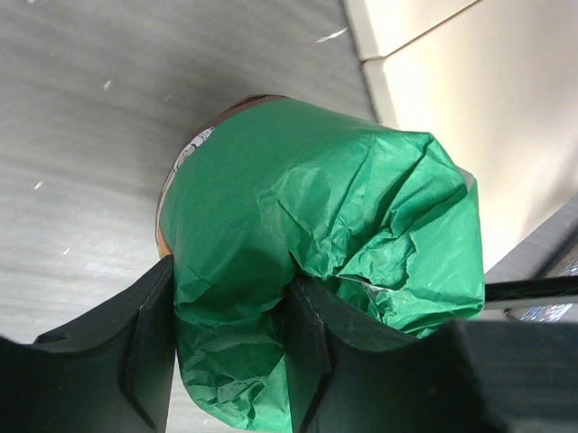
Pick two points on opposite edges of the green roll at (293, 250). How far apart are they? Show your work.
Physical size ≈ 9.9 cm
Opposite edges: (177, 323), (447, 156)
Size in the image = sqrt((447 - 177)^2 + (323 - 156)^2) = 317 px
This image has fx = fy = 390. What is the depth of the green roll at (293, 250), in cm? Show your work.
Depth = focal length * physical size / size in the image = 390 * 9.9 / 317 = 12.2 cm
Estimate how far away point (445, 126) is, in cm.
30.3
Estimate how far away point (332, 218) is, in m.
0.117
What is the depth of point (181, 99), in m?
0.249
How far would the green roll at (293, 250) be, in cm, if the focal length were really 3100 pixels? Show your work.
Depth = focal length * physical size / size in the image = 3100 * 9.9 / 317 = 96.8 cm
